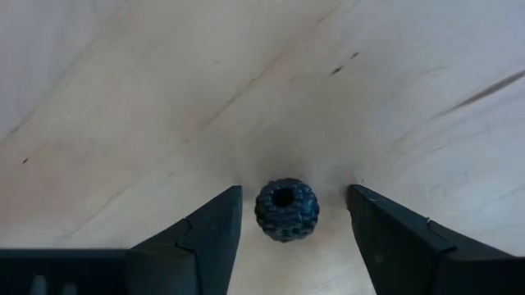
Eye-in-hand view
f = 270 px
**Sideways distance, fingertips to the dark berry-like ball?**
0.2cm left

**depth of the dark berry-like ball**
9.5cm

